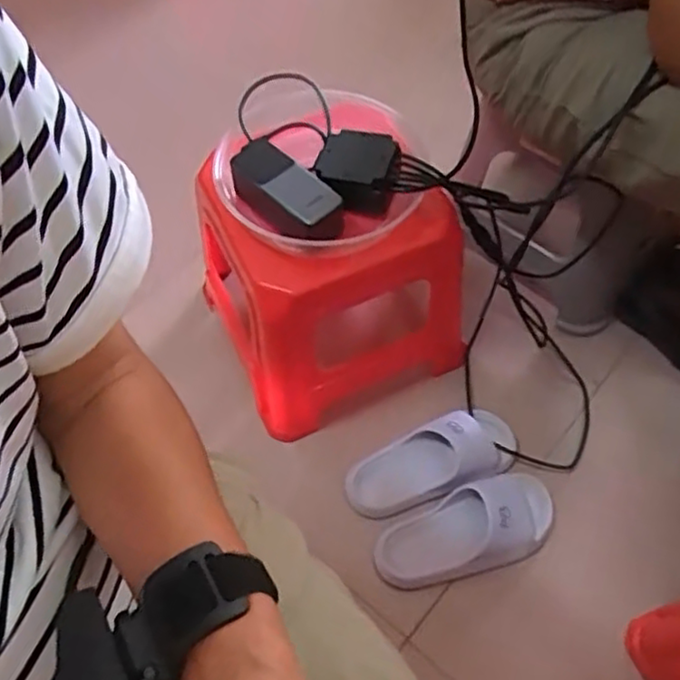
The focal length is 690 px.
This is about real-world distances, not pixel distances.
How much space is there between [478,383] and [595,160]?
0.44 meters

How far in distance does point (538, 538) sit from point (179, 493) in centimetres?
63.7

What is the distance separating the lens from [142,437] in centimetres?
32.0

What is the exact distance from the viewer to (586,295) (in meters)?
0.99

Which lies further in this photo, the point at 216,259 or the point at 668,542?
the point at 668,542

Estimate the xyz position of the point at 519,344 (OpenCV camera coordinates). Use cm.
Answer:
(26.5, 0.6, 100.2)

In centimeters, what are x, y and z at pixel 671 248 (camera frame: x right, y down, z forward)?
(50.8, -13.9, 104.4)

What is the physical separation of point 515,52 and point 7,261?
22.70 inches

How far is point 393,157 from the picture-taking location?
0.70 metres

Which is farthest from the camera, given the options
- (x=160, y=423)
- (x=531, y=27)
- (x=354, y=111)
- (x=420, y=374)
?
(x=420, y=374)

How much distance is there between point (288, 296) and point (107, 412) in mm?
393

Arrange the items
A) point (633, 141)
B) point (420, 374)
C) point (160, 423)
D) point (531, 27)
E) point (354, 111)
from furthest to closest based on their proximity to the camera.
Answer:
1. point (420, 374)
2. point (354, 111)
3. point (531, 27)
4. point (633, 141)
5. point (160, 423)

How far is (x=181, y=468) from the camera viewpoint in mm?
316

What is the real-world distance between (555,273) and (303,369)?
40.2 centimetres

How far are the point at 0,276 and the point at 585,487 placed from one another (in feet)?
3.36

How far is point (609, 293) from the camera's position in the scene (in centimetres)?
100.8

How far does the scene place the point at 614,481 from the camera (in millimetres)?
1069

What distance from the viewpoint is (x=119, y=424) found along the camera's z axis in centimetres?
32.3

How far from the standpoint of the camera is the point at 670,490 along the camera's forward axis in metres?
1.02

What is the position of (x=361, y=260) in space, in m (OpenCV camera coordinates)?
(0.023, -0.086, 0.745)

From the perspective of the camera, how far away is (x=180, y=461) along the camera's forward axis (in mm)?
317

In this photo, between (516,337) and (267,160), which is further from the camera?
(516,337)

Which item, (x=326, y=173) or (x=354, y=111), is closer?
(x=326, y=173)
